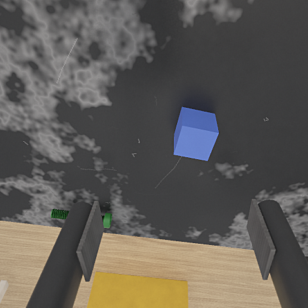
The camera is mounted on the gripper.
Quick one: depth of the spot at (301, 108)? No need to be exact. Roughly 0.20 m.
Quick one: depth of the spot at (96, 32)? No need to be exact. Roughly 0.18 m.
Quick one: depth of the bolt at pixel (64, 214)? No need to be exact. Roughly 0.29 m.
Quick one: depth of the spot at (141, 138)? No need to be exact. Roughly 0.23 m.
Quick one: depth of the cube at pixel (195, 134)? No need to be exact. Roughly 0.19 m.
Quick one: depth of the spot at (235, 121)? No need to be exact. Roughly 0.21 m.
